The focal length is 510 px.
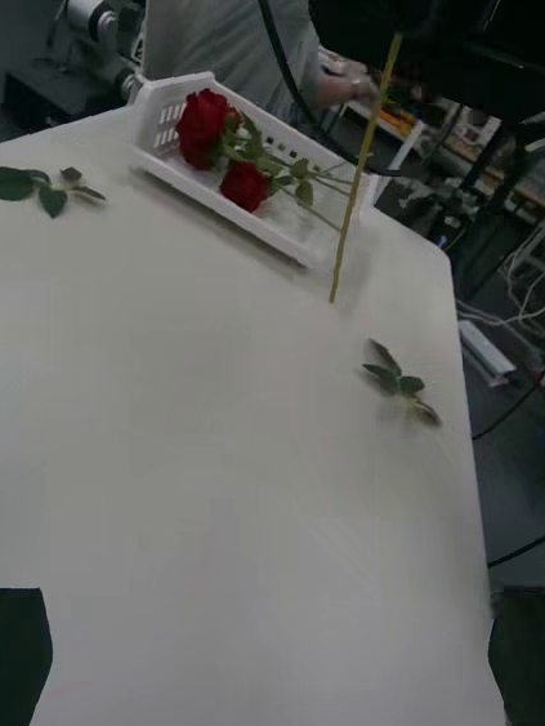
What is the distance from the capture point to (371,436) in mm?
571

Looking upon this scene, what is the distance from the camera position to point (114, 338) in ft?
1.622

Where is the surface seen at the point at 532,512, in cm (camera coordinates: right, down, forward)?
(99.8, 57.4, 193.5)

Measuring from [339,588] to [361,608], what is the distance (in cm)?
2.3

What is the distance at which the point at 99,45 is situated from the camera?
2001mm

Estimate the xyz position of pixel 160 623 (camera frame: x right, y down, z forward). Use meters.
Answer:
(-0.074, 0.172, 0.335)

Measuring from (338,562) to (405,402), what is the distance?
0.894 feet

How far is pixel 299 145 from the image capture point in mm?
898

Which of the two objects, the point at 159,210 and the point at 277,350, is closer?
the point at 277,350

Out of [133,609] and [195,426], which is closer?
[133,609]

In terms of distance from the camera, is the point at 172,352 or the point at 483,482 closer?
the point at 172,352

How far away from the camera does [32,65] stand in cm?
225.9

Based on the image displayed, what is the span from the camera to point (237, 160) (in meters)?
0.771

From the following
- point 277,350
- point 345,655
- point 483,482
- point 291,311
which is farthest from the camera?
point 483,482

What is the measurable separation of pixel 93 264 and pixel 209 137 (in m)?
0.314

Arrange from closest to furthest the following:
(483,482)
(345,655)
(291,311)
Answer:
(345,655)
(291,311)
(483,482)

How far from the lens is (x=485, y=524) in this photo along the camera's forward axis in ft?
5.808

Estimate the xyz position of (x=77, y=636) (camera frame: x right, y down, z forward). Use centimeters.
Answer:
(-11.8, 16.6, 30.9)

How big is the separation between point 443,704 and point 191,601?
0.697 ft

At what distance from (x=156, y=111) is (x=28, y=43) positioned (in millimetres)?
2758

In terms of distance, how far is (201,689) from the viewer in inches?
12.57

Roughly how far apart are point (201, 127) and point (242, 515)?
0.571 meters

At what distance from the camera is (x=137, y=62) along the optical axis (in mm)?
2175
